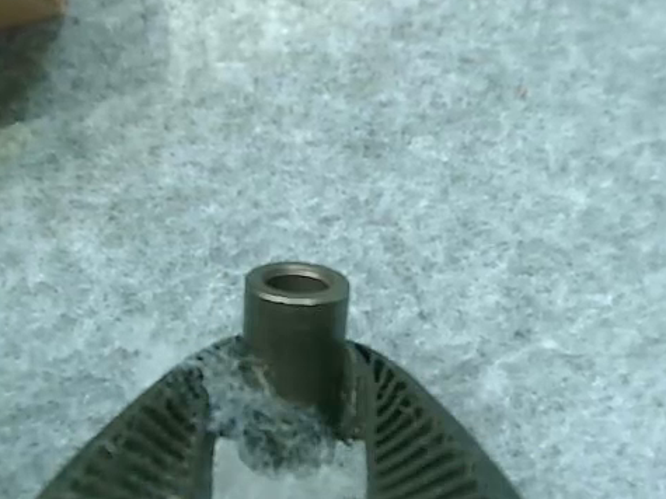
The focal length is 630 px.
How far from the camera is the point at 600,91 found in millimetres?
139

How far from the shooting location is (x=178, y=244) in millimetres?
147

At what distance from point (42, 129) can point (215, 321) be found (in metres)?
0.060

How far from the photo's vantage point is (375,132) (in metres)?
0.142

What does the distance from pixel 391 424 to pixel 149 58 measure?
9.7cm

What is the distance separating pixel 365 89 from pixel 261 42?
1.01 inches

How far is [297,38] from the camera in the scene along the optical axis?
0.141m

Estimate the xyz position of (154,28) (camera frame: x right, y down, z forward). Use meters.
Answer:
(-0.040, -0.050, 0.143)

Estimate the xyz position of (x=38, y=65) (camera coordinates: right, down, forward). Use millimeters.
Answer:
(-68, -43, 145)

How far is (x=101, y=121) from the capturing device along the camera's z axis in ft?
0.476

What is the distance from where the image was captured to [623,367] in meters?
0.144

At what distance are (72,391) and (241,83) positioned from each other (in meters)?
0.083

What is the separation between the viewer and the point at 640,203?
14.1cm

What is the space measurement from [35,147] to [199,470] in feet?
0.302

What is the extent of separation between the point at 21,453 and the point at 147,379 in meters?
0.037

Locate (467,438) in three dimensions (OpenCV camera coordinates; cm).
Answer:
(2.1, 2.9, 9.9)

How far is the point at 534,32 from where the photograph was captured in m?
0.138

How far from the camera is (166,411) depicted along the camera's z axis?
0.101 m
